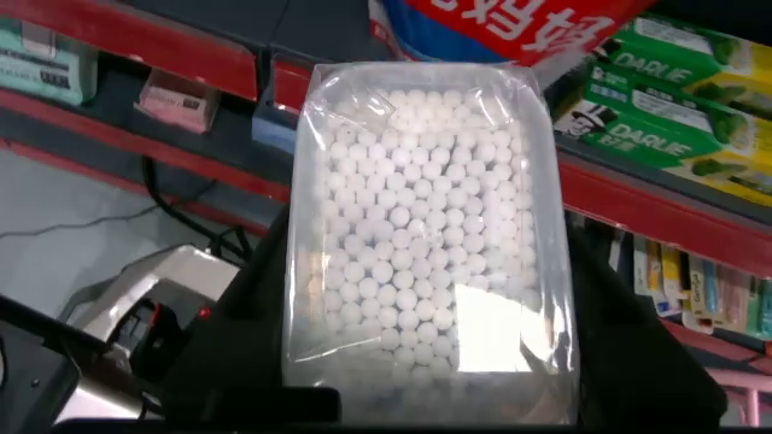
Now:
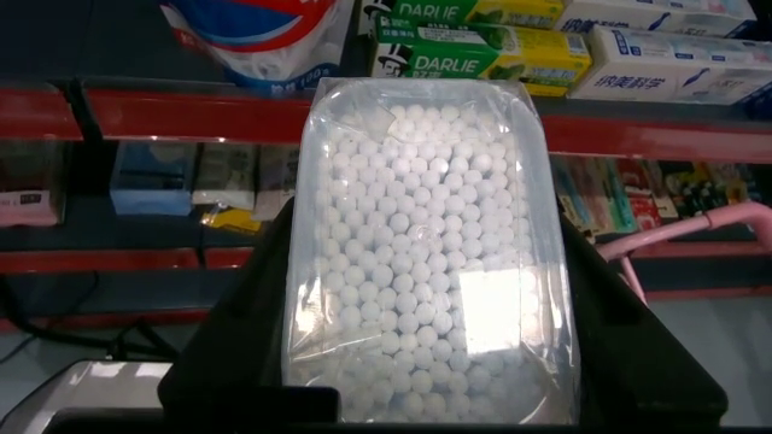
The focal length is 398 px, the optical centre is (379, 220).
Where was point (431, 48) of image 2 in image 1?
[640, 120]
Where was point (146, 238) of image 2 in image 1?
[269, 168]
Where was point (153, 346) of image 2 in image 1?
[242, 249]
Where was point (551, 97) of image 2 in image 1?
[759, 204]
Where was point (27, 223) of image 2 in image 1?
[182, 124]
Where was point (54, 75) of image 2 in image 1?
[252, 38]
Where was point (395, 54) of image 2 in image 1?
[594, 114]
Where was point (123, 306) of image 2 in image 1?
[230, 209]
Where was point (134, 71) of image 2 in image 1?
[321, 53]
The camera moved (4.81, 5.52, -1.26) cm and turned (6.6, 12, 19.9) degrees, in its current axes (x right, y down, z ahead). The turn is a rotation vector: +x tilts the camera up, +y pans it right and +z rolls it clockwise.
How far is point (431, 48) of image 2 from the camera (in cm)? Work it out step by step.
Same point in image 1: (640, 120)
Lens distortion: small
Without the rotation = (640, 120) rotated by (-6.6, -12, -19.9) degrees = (495, 115)
Shift in y = 115 - 48 = 67 px
Pixels from centre = 115 - 220 = -105 px
Depth = (focal length * move down - pixels from centre * move ahead) / shift = (398 * 5.52 - (-105) * (-1.26)) / 67 = (2196.96 - 132.3) / 67 = 2064.66 / 67 = 30.8 cm
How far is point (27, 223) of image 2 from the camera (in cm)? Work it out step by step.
Same point in image 1: (182, 124)
Lens distortion: small
Without the rotation = (182, 124) rotated by (-6.6, -12, -19.9) degrees = (52, 258)
Shift in y = 258 - 223 = 35 px
Pixels from centre = 258 - 220 = 38 px
Depth = (focal length * move down - pixels from centre * move ahead) / shift = (398 * 5.52 - 38 * (-1.26)) / 35 = (2196.96 - (-47.88)) / 35 = 2244.84 / 35 = 64.1 cm
